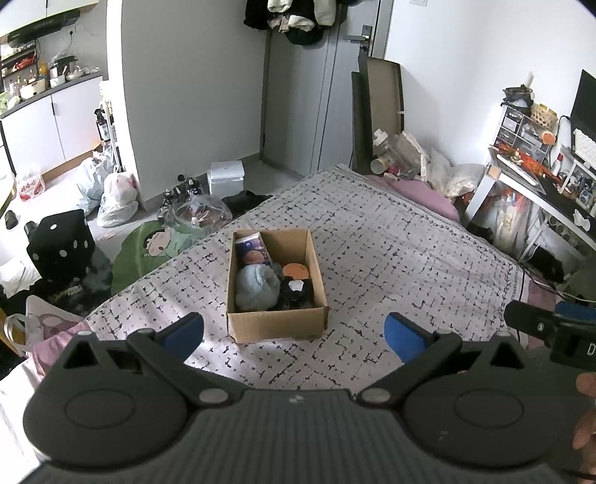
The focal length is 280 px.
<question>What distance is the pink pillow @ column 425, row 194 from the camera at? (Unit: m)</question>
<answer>0.876</answer>
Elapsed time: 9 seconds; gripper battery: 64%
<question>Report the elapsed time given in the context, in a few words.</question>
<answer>9 seconds</answer>
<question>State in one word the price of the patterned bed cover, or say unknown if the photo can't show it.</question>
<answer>Unknown</answer>
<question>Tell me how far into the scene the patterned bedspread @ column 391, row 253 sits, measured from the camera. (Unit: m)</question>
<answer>0.657</answer>
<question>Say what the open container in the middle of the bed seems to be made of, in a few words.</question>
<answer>Brown cardboard.</answer>
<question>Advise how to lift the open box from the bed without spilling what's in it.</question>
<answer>Support it from both sides and keep it level as you lift.</answer>
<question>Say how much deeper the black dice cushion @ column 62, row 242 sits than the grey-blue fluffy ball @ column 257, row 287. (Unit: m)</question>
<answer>0.424</answer>
